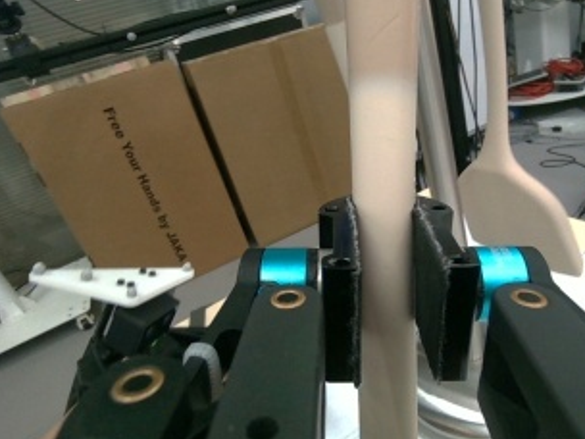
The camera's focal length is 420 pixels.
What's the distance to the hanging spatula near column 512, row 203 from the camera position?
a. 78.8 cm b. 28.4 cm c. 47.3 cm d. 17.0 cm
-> b. 28.4 cm
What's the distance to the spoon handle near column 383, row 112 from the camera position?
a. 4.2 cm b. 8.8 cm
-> b. 8.8 cm
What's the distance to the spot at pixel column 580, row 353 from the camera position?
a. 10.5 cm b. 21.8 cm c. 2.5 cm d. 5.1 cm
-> d. 5.1 cm
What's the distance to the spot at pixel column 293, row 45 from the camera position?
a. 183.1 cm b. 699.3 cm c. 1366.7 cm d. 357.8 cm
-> a. 183.1 cm
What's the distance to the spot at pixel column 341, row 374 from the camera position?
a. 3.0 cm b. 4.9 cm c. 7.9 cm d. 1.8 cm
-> c. 7.9 cm
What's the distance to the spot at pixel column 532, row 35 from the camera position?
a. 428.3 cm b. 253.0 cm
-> b. 253.0 cm
